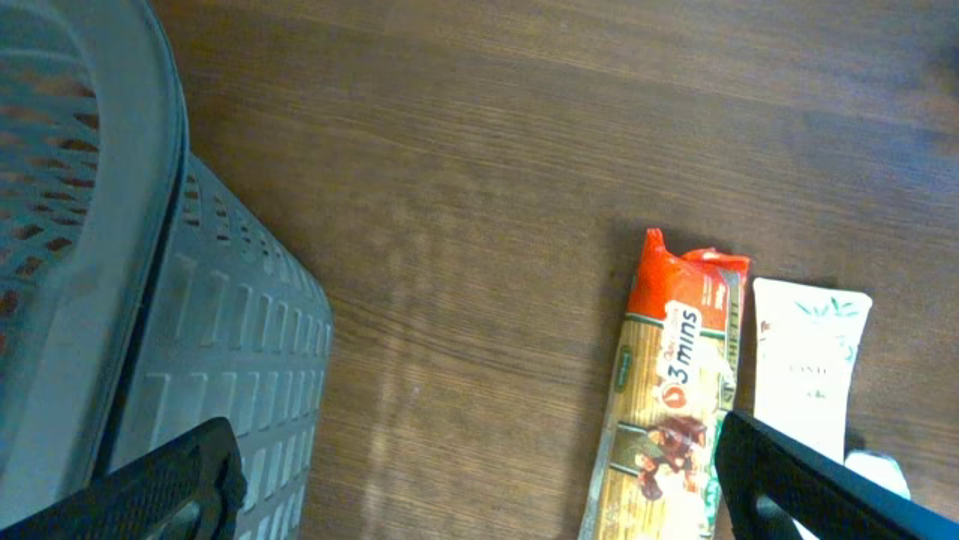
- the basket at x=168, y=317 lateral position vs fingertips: Left 3.7 inches
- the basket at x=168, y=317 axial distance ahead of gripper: 2.2 inches
